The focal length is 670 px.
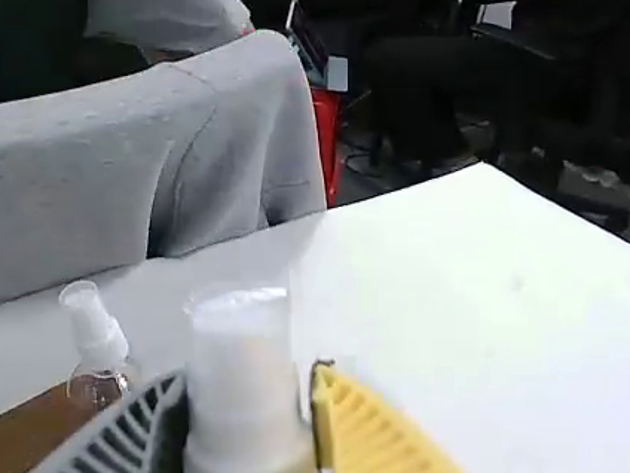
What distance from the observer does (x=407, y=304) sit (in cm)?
55.4

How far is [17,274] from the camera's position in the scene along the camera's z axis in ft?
1.54

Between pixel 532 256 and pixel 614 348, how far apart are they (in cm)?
11.8

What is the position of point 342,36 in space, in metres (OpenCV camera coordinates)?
(0.072, -0.532, 1.803)

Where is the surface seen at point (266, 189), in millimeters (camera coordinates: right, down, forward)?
(-44, -43, 607)

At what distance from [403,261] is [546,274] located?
0.12 metres

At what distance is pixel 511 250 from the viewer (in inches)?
24.79

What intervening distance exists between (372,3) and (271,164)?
1588 millimetres

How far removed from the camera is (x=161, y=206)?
54.1 cm

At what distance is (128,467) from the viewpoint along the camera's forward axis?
0.09 meters

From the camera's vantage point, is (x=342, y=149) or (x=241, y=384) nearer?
(x=241, y=384)

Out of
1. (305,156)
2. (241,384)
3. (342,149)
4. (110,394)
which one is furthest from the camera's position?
(342,149)

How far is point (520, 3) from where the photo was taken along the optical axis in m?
1.53

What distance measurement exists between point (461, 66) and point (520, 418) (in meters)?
1.19

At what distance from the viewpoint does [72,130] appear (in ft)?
1.40

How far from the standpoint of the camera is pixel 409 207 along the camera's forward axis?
2.220 ft

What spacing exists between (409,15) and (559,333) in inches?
64.87

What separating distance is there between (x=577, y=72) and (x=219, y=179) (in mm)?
1173

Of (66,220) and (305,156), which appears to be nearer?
(66,220)

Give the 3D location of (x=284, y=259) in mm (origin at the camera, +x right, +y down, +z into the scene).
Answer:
(-27, 20, 588)

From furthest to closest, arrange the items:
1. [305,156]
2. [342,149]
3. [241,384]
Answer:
[342,149] → [305,156] → [241,384]

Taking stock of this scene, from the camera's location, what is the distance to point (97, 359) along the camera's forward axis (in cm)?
32.7

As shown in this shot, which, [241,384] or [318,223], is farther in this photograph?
[318,223]
